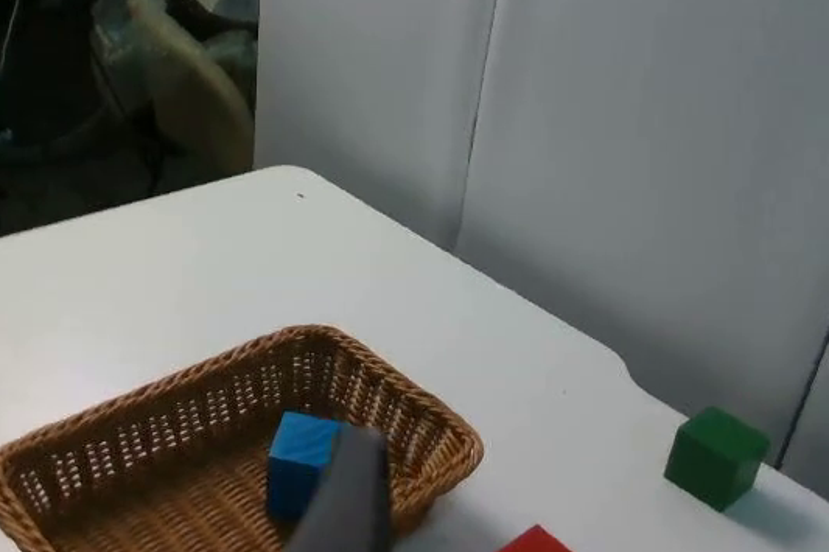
Suppose the frame were flipped horizontally; would the blue cube @ (302, 448) then be leftward of the green cube @ (716, 454)?
No
If the image were flipped so that left becomes right, which side of the blue cube @ (302, 448) would the green cube @ (716, 454) be on, right or left?
Left
If someone blew on the basket @ (136, 493) from the side facing the middle of the photo, which way would it drift in the image, left or right?
Left
